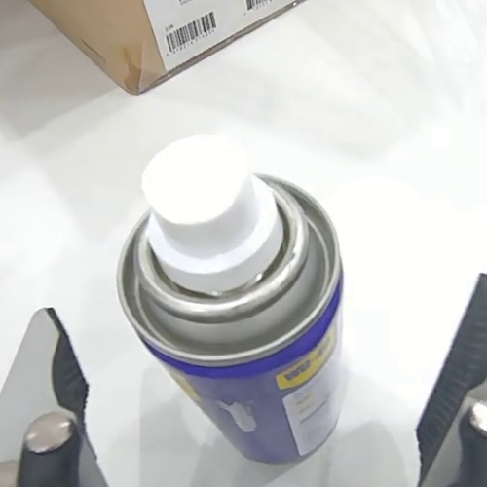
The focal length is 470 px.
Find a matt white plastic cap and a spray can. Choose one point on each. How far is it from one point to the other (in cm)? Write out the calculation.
Matt white plastic cap: pixel (204, 198), depth ≈ 7.8 cm
Spray can: pixel (241, 326), depth ≈ 9.3 cm
Offset across the image ≈ 2.3 cm
Depth offset = 9.3 - 7.8 = 1.5 cm
Distance = √(offset across the image² + depth offset²) = √(2.3² + 1.5²) = 2.7 cm
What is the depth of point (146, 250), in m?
0.095
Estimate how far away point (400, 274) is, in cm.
19.3
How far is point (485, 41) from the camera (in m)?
0.186
